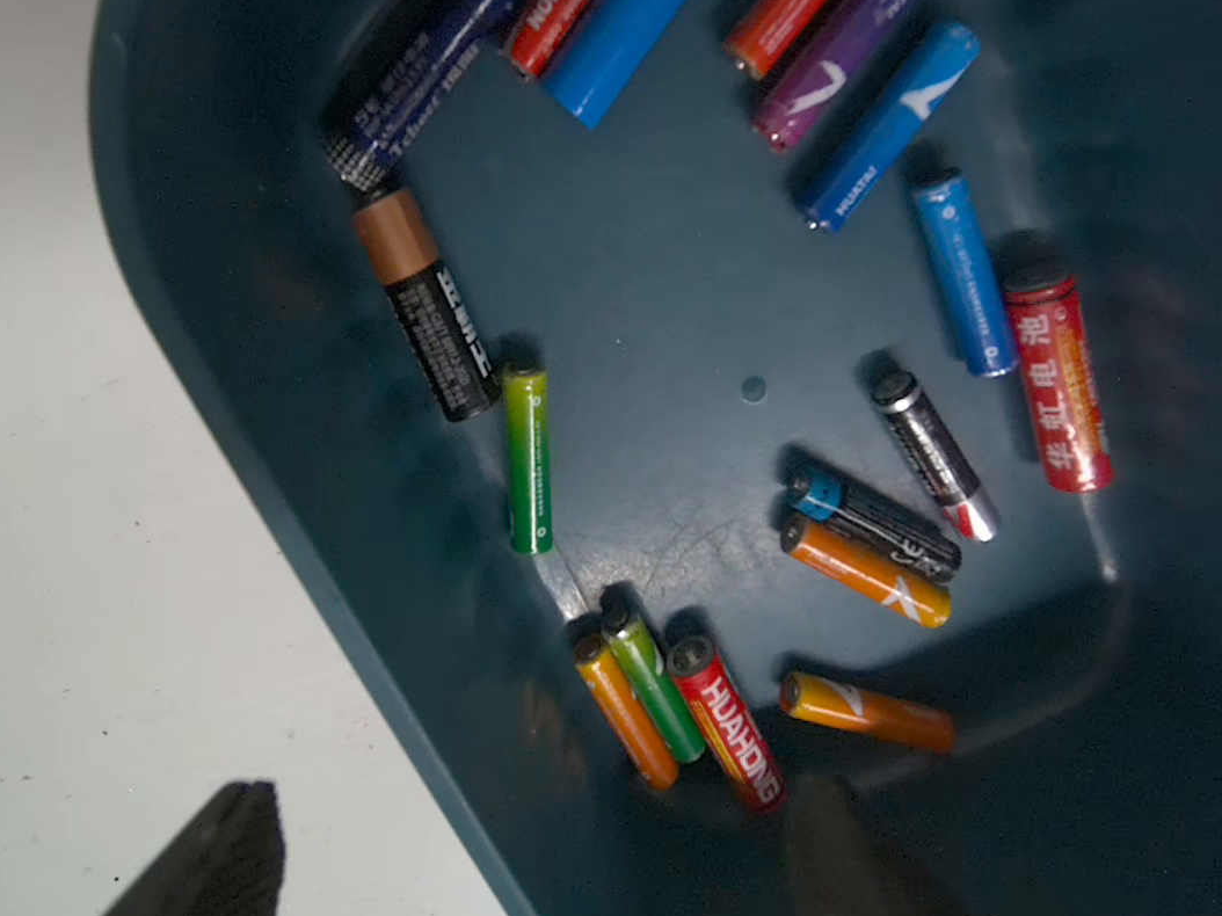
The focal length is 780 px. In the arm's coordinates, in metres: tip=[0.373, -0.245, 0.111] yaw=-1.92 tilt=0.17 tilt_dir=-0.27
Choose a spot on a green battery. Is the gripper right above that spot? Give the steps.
Green battery: at (519, 382)
Spot straight below the gripper: (551, 486)
Error right in the image ≈ -0.007 m
Error up in the image ≈ 0.024 m
Image right, in the arm's axes = (cos(yaw), sin(yaw)) = (cos(-1.92), sin(-1.92)) = (-0.342, -0.940)
Image up, in the arm's axes = (-sin(yaw), cos(yaw)) = (0.940, -0.342)
Move = error right * image right + error up * image up = -0.007 * (-0.342, -0.940) + 0.024 * (0.940, -0.342) = (0.025, -0.002) m
New position = tip + move = (0.373, -0.245) + (0.025, -0.002) = (0.398, -0.247) m
Distance to move = sqrt(0.025^2 + (-0.002)^2) = 0.025 m
Lined up (within 0.02 m)? 0.025 >= 0.02, so no
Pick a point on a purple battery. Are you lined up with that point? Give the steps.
Purple battery: at (867, 15)
Spot straight below the gripper: (551, 486)
Error right in the image ≈ 0.061 m
Error up in the image ≈ 0.093 m
Image right, in the arm's axes = (cos(yaw), sin(yaw)) = (cos(-1.92), sin(-1.92)) = (-0.342, -0.940)
Image up, in the arm's axes = (-sin(yaw), cos(yaw)) = (0.940, -0.342)
Move = error right * image right + error up * image up = 0.061 * (-0.342, -0.940) + 0.093 * (0.940, -0.342) = (0.067, -0.089) m
New position = tip + move = (0.373, -0.245) + (0.067, -0.089) = (0.440, -0.334) m
Distance to move = sqrt(0.067^2 + (-0.089)^2) = 0.111 m
Lined up (within 0.02 m)? 0.111 >= 0.02, so no
